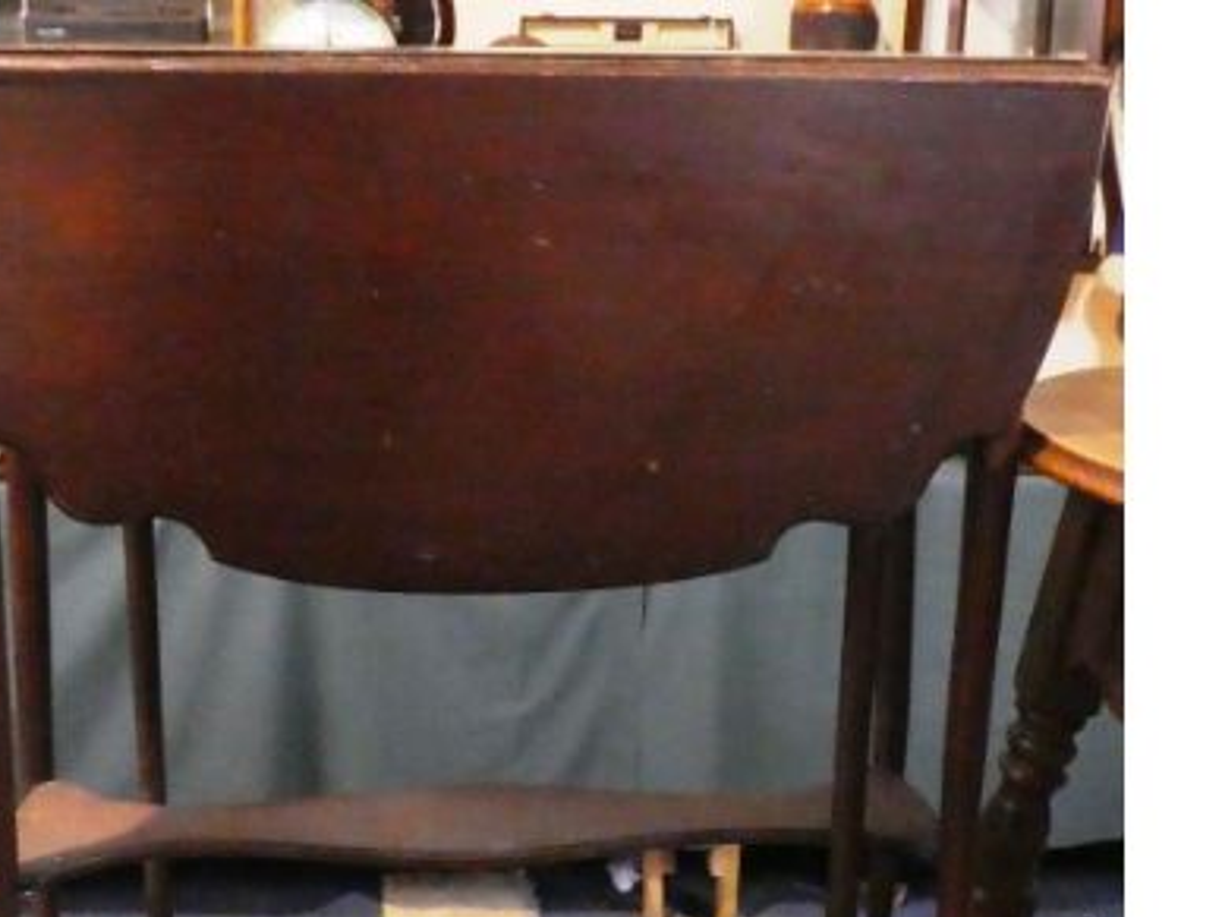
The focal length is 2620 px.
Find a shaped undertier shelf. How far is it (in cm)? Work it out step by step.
Location: (442, 827)
Endpoints: (20, 833), (933, 814)
Span in pixels = √((933 - 20)² + (833 - 814)²) = 913 px
Physical span ≈ 59.6 cm
Distance from the camera = focal length × physical span / span in pixels = 2620 × 59.6 / 913 = 171.0 cm
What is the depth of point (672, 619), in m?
2.06
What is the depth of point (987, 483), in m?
1.56
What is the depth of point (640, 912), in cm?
218.0
